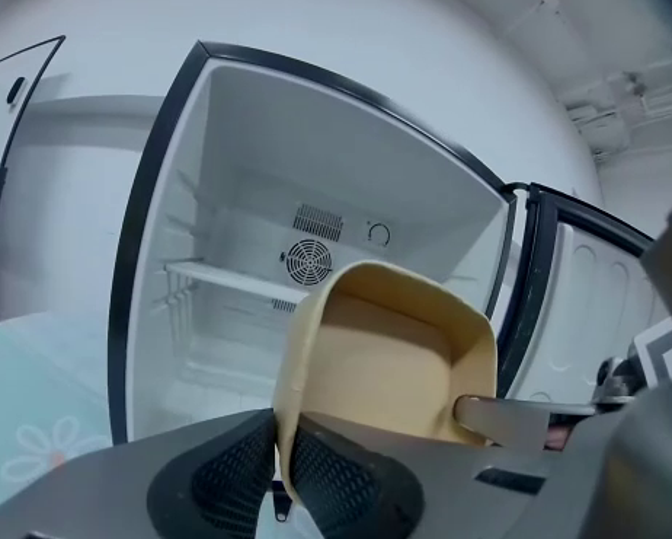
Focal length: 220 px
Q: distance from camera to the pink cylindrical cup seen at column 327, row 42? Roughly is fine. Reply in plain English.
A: There isn't a pink cylindrical cup in this view.
Q: What is the depth value of the container seen at column 392, row 354? Roughly is fine. Reply in plain English.
A: 0.15 metres from the camera.
